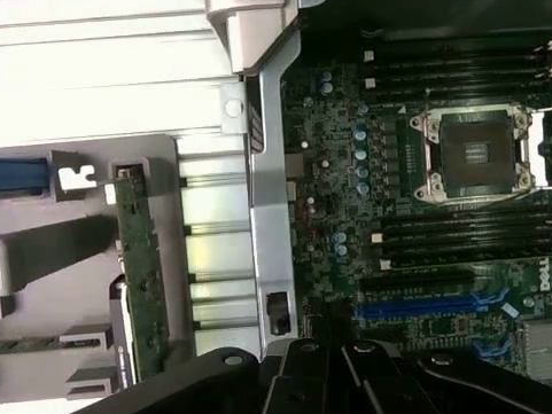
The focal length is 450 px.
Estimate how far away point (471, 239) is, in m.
0.354
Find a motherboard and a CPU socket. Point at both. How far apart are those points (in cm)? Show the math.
Motherboard: at (469, 176), depth ≈ 35.4 cm
CPU socket: at (475, 143), depth ≈ 35.3 cm
Gap across the image ≈ 2.6 cm
Depth gap = 35.4 − 35.3 = 0.1 cm
Distance = √(gap across the image² + depth gap²) = √(2.6² + 0.1²) = 2.6 cm
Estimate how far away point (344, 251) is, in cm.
34.7
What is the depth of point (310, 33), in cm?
31.4
